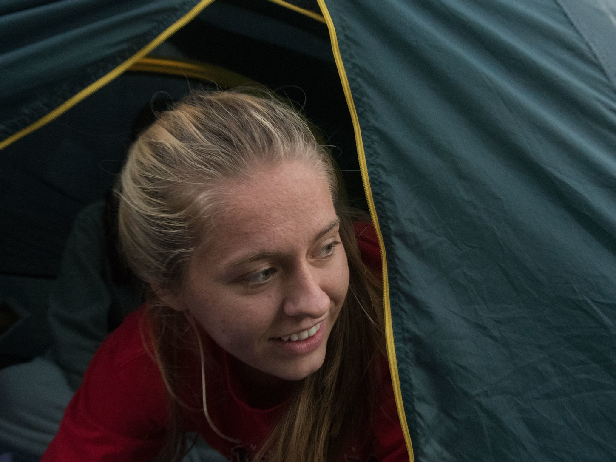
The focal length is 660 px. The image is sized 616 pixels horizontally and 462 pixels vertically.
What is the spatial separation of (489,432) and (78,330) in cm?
150

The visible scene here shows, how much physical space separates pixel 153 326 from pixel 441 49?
2.20 ft

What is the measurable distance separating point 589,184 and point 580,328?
9.0 inches

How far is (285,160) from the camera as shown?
95 centimetres

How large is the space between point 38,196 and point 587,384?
221 cm

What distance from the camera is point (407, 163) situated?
1.04 m

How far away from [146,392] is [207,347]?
13 centimetres

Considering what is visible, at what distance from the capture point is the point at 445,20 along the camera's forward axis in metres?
1.08

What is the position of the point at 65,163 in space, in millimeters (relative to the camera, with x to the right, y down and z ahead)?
(-925, -256, 2618)

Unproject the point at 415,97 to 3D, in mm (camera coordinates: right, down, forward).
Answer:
(171, -212, 1052)

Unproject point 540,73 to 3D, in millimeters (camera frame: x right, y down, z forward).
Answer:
(378, -255, 1065)

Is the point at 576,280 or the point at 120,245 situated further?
the point at 120,245

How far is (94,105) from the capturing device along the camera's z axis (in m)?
2.61

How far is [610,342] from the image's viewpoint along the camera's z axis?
1.00 meters

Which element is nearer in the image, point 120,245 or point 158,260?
point 158,260

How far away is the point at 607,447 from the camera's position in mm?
981

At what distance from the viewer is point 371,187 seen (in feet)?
3.42

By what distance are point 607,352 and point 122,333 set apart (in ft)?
2.70

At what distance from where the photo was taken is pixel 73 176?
263 cm

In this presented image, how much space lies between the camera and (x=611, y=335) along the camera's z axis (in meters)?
1.00
